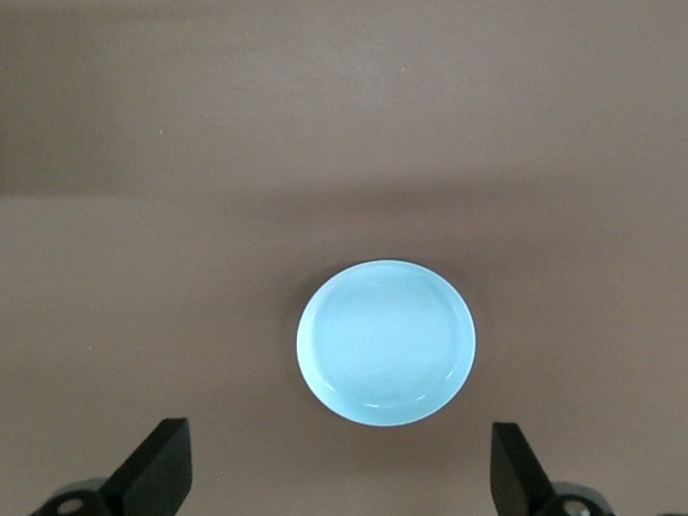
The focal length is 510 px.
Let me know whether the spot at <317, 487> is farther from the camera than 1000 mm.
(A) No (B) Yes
A

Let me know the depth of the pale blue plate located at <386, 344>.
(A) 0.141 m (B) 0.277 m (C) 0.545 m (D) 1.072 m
C

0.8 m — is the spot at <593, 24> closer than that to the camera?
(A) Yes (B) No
A

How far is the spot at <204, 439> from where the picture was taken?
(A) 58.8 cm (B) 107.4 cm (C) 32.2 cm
A

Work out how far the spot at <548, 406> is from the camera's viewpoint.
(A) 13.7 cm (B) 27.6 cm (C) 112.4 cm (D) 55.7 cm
D

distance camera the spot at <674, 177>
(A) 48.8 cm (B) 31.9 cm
A

